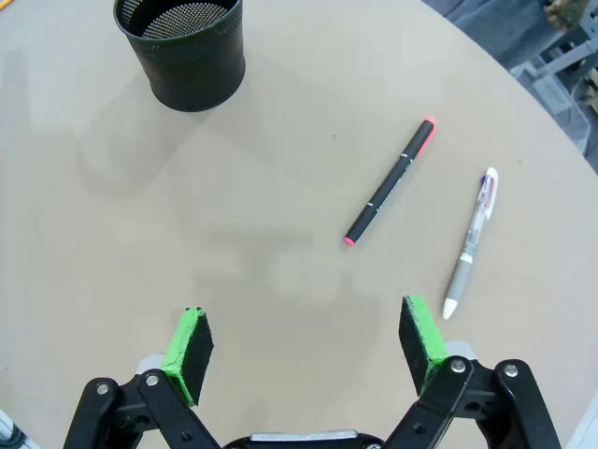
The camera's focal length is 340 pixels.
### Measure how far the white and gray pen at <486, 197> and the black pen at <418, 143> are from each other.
3.3 inches.

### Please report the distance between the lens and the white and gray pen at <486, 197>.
10.8 inches.

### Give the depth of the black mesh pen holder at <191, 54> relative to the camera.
6.9 inches.

